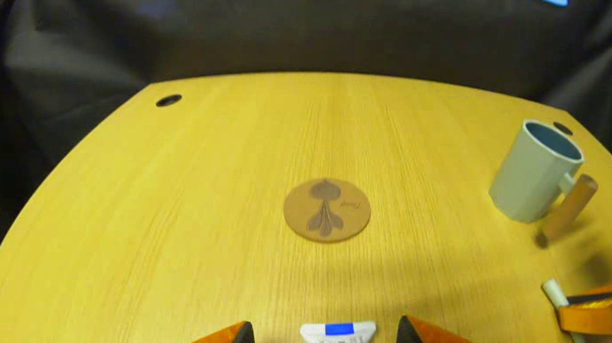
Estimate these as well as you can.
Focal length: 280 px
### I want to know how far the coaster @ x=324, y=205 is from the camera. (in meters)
0.271 meters

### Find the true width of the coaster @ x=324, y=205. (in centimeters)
8.2 centimeters

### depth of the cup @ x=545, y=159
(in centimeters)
19.4 centimeters

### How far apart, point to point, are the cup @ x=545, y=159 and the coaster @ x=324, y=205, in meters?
0.216 meters

